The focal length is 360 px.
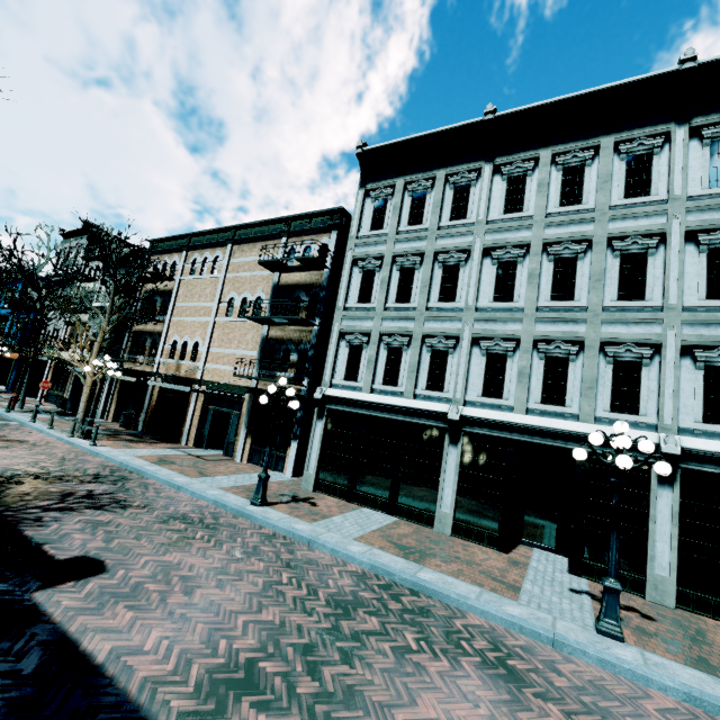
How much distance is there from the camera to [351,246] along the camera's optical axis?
14.4 m

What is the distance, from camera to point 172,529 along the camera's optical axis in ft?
26.0

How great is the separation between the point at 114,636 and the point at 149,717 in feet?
4.60

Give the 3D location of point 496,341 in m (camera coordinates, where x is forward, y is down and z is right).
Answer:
(10.95, -0.56, 4.16)

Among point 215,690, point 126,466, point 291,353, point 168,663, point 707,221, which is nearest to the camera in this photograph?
point 215,690

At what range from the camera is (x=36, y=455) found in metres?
12.1

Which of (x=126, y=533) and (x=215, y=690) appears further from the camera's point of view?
(x=126, y=533)

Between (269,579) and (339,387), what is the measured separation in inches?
303

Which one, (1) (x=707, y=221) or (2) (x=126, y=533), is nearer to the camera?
(2) (x=126, y=533)

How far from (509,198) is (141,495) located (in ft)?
46.8

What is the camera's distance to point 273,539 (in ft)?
27.3

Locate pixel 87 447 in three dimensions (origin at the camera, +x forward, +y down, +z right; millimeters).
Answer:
(13922, 3372, -10550)

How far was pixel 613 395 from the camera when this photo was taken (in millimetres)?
9367

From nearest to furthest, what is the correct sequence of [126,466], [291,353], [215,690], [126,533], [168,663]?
[215,690] < [168,663] < [126,533] < [126,466] < [291,353]

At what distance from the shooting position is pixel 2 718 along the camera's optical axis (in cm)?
321

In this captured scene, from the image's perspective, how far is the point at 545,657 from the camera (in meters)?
5.50

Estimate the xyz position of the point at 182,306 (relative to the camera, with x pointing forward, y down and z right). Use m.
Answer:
(21.00, -3.12, -10.34)

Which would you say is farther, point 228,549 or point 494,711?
point 228,549

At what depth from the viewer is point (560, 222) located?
10.7m

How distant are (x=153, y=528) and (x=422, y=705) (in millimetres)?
6376

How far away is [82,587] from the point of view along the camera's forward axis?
17.4 ft

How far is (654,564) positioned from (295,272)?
52.2ft

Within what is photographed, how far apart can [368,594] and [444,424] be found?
18.5 ft
